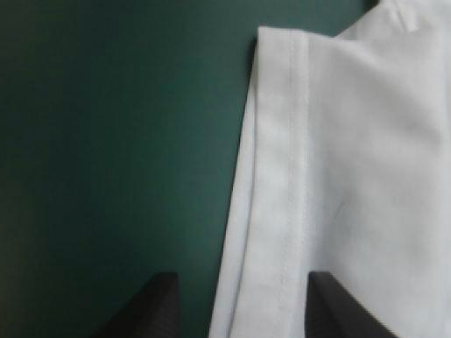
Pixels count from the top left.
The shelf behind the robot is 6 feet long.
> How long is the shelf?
The shelf is 6 feet long.
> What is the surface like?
It is a plain, dark green surface.
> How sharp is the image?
Soft and slightly blurry
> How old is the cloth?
The photo can't tell me how old the cloth is.
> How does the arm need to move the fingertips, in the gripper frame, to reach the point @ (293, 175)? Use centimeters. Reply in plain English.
The move is 2.1cm to the right, 1.3cm up and 7.1cm forward.
